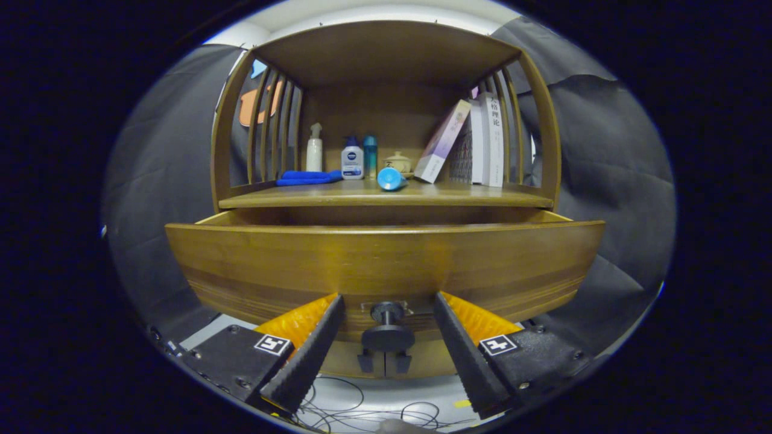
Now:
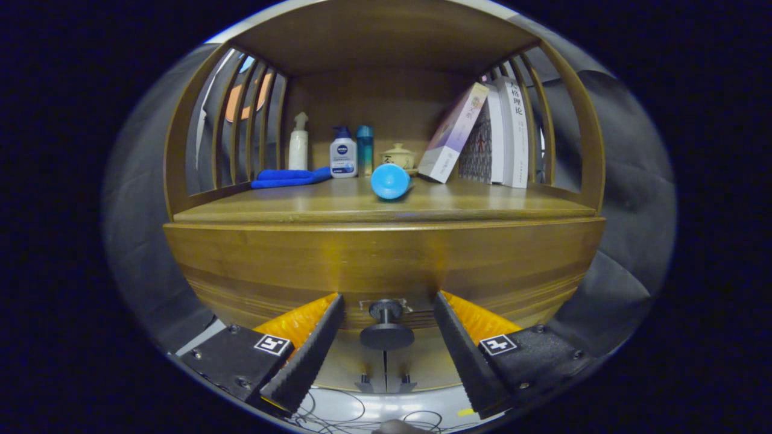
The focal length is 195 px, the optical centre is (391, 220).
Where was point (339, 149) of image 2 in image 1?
[349, 156]
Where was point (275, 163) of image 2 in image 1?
[293, 165]
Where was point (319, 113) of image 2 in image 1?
[331, 123]
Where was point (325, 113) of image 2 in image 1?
[337, 123]
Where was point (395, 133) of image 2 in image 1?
[395, 142]
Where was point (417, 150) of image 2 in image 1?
[413, 157]
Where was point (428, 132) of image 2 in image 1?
[423, 142]
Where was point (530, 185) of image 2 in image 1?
[505, 185]
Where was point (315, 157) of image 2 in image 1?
[328, 162]
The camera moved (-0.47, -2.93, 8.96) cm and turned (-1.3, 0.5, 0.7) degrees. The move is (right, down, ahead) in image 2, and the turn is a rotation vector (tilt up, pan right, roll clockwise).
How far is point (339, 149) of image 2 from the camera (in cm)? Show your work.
In image 1: (349, 156)
Lens distortion: too large to triangulate
Depth ~ 38.5 cm
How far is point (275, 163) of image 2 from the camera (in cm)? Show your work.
In image 1: (293, 165)
Lens distortion: too large to triangulate
Depth ~ 38.0 cm
